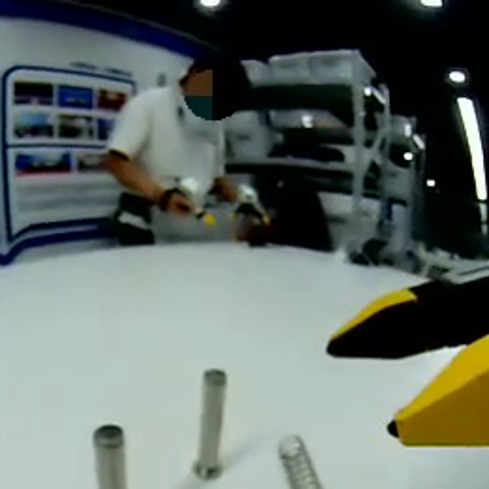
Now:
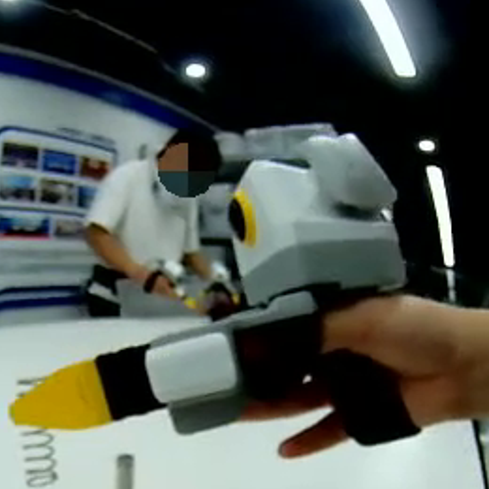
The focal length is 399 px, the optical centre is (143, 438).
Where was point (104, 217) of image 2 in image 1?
[125, 144]
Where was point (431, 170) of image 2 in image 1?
[462, 101]
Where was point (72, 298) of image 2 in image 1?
[101, 230]
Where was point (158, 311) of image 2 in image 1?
[192, 236]
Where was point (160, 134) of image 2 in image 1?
[177, 63]
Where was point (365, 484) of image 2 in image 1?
hidden
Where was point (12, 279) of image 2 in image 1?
[36, 215]
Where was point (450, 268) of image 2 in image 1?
[483, 201]
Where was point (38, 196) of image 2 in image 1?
[56, 132]
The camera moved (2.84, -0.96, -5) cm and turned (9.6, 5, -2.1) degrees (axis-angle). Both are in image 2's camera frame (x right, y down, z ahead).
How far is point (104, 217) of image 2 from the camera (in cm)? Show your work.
In image 1: (125, 144)
Lens distortion: too large to triangulate
Estimated depth ≈ 129.6 cm
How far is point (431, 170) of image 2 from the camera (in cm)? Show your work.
In image 1: (462, 101)
Lens distortion: too large to triangulate
Estimated depth ≈ 278.2 cm
